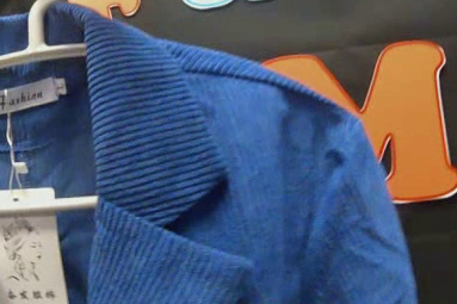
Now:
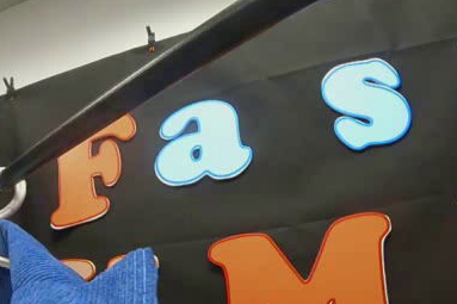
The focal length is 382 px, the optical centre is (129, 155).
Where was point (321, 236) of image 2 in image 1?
[373, 62]
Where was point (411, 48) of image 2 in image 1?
out of view
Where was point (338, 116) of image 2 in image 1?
out of view
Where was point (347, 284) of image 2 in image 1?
[405, 117]
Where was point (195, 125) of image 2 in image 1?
out of view
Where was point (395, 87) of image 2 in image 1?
out of view
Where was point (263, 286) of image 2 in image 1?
hidden
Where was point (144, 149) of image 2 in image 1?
out of view
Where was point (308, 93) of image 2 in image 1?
out of view
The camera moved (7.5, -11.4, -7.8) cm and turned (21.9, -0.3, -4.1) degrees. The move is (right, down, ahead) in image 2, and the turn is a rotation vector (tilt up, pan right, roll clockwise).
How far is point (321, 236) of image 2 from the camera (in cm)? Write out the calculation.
Same point in image 1: (373, 62)
Lens distortion: too large to triangulate
Depth ~ 69.2 cm
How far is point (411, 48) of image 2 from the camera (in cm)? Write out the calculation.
Same point in image 1: out of view, so can't triangulate
Depth ~ 74.8 cm
